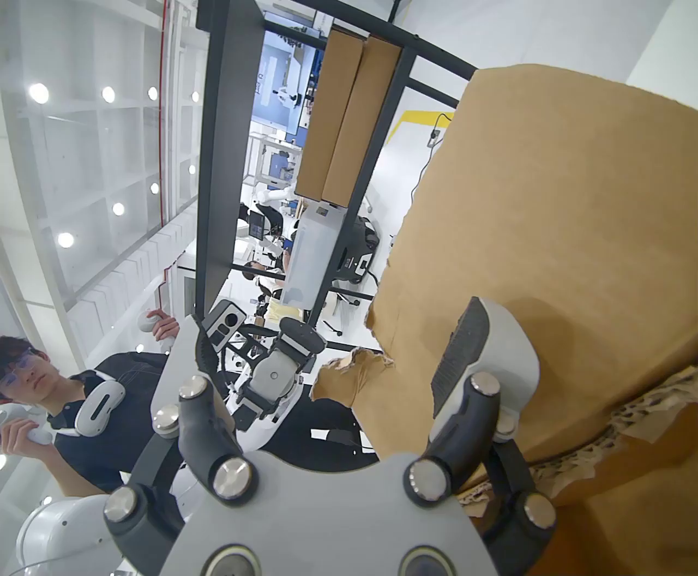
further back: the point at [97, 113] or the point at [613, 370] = point at [97, 113]
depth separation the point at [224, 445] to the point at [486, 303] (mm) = 28
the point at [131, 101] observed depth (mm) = 3427
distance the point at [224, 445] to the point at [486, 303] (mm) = 91
